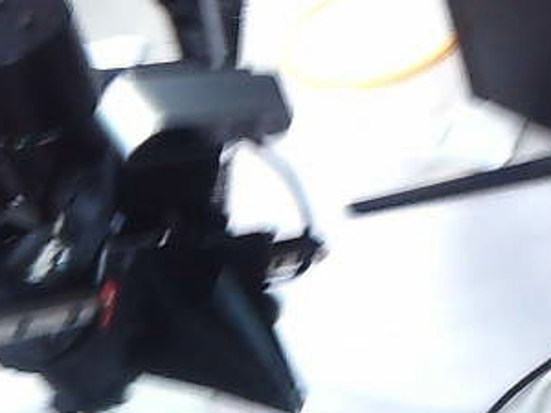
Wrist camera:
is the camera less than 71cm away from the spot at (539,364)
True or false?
True.
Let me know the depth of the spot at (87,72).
38.0cm.
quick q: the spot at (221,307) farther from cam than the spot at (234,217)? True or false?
False.
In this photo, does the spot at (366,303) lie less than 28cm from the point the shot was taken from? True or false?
False.
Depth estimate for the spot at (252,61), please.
83.6cm.
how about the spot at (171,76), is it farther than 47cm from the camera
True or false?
False.
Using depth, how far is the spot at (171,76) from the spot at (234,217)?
38.1cm.
